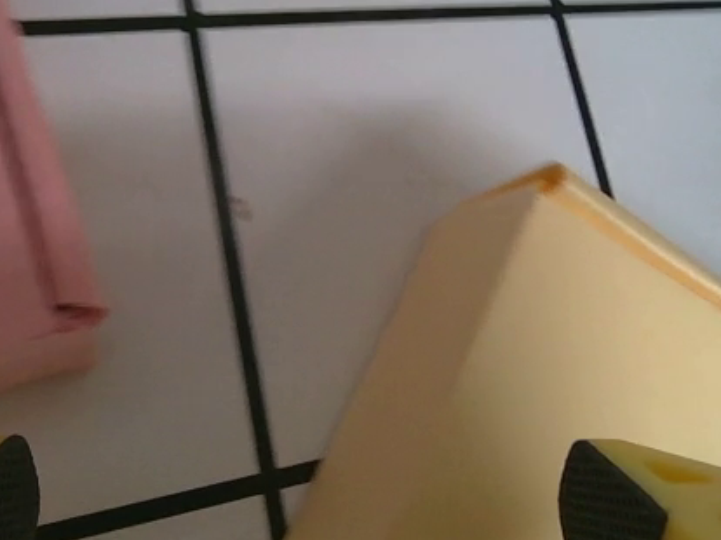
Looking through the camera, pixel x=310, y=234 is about 15.1 cm away.
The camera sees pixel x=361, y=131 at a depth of 16.0 cm.
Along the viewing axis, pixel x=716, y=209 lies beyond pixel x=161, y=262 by 5.7 cm.
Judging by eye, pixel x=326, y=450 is 14.6 cm from the camera.
